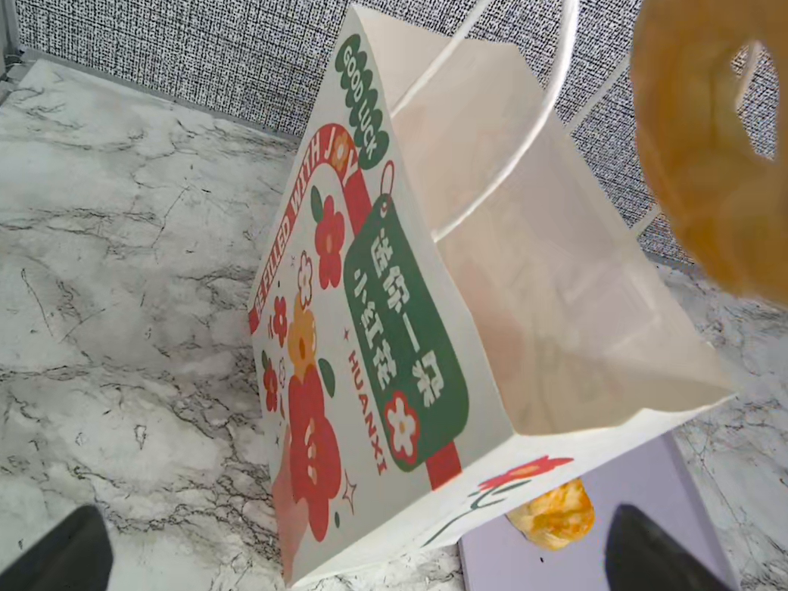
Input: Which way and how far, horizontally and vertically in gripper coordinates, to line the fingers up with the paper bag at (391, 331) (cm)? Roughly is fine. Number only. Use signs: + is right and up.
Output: [2, -3]
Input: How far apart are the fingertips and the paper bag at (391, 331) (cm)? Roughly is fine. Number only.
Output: 11
